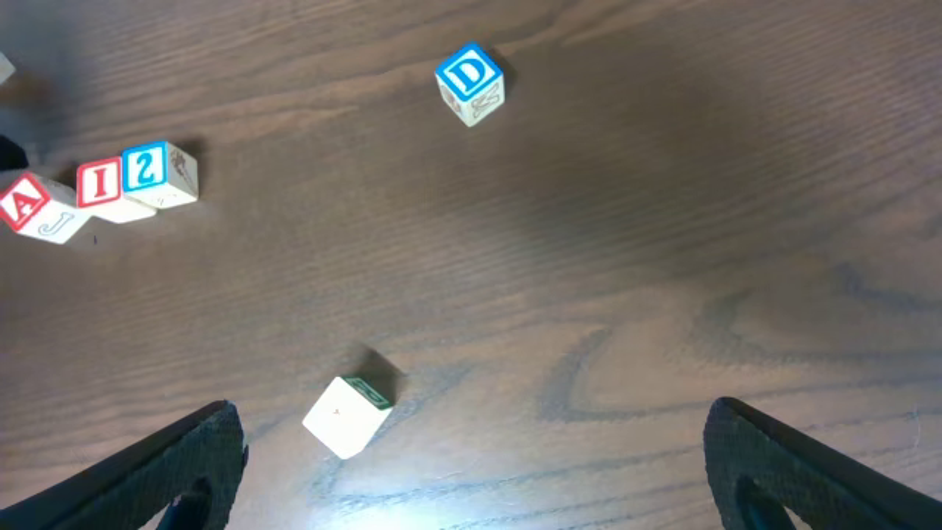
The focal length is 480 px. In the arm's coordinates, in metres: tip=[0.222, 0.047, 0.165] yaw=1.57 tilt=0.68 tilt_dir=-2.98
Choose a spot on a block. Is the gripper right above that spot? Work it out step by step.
Block: at (468, 75)
Going straight down, the gripper lands at: (507, 402)
Offset right in the picture ≈ -0.018 m
Offset up in the picture ≈ 0.182 m
Picture right, in the arm's axes = (cos(yaw), sin(yaw)) = (cos(1.57), sin(1.57)) = (0.001, 1.000)
Picture up, in the arm's axes = (-sin(yaw), cos(yaw)) = (-1.000, 0.001)
Move = offset right * picture right + offset up * picture up = -0.018 * (0.001, 1.000) + 0.182 * (-1.000, 0.001) = (-0.182, -0.018) m
Goal = tip + move = (0.222, 0.047) + (-0.182, -0.018) = (0.040, 0.029) m
Length of the move = sqrt((-0.182)^2 + (-0.018)^2) = 0.183 m
Lined up (within 0.02 m)? 0.183 >= 0.02, so no
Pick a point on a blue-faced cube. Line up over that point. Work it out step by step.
Blue-faced cube: at (158, 178)
Going straight down, the gripper lands at: (507, 402)
Offset right in the picture ≈ -0.205 m
Offset up in the picture ≈ 0.127 m
Picture right, in the arm's axes = (cos(yaw), sin(yaw)) = (cos(1.57), sin(1.57)) = (0.001, 1.000)
Picture up, in the arm's axes = (-sin(yaw), cos(yaw)) = (-1.000, 0.001)
Move = offset right * picture right + offset up * picture up = -0.205 * (0.001, 1.000) + 0.127 * (-1.000, 0.001) = (-0.127, -0.205) m
Goal = tip + move = (0.222, 0.047) + (-0.127, -0.205) = (0.095, -0.158) m
Length of the move = sqrt((-0.127)^2 + (-0.205)^2) = 0.241 m
Already lined up (within 0.02 m)? 0.241 >= 0.02, so no
